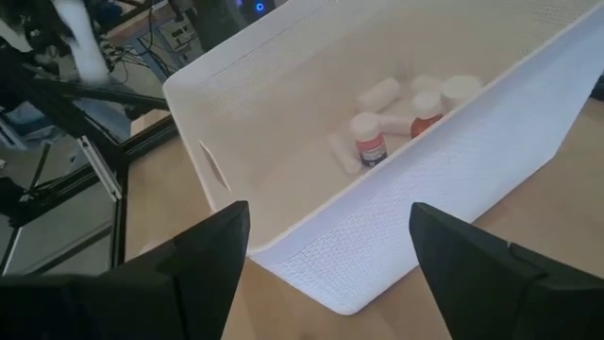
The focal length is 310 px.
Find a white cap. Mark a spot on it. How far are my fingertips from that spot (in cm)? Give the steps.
Where the fingertips would meet: pixel (333, 224), depth ~ 10.9 cm
White cap: pixel (428, 99), depth ~ 36.0 cm
Ahead = object depth - fingertip depth = 36.0 - 10.9 = 25.1 cm
Right of the fingertips ~ 13.5 cm
Down from the fingertips ~ -10.1 cm
Distance = sqrt(ahead**2 + right**2 + down**2) = sqrt(25.1**2 + 13.5**2 + (-10.1)**2) = 30.2 cm
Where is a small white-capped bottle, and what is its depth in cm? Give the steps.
Location: (365, 130)
Opposite edges: (356, 143), (382, 134)
Apparent size = sqrt((382 - 356)**2 + (143 - 134)**2) = 28 px
Actual size ~ 3.7 cm
Depth = focal length * actual size / apparent size = 310 * 3.7 / 28 = 41.0 cm
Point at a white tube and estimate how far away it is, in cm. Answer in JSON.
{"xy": [343, 151], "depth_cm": 47.2}
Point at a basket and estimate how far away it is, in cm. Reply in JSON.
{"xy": [260, 97], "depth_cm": 45.6}
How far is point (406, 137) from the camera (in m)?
0.463
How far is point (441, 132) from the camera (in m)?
0.195
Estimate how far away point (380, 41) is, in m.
0.491
